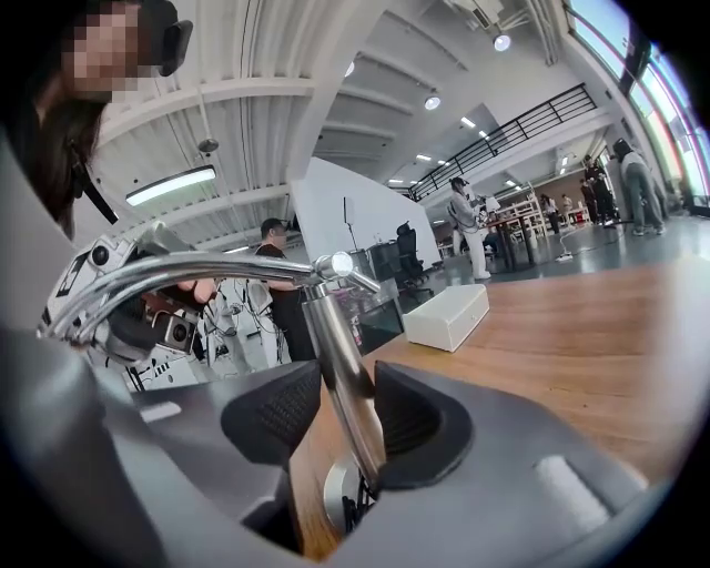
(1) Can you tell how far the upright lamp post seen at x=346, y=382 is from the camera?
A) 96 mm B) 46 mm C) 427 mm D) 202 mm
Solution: A
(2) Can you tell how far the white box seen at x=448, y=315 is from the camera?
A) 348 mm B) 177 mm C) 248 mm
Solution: A
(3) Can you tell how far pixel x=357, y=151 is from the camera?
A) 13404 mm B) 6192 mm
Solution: B
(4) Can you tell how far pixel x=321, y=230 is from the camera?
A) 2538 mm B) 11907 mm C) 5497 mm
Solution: A
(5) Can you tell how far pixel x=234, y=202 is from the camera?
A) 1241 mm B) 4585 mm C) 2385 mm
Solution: C
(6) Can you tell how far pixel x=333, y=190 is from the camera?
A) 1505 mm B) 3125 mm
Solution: B
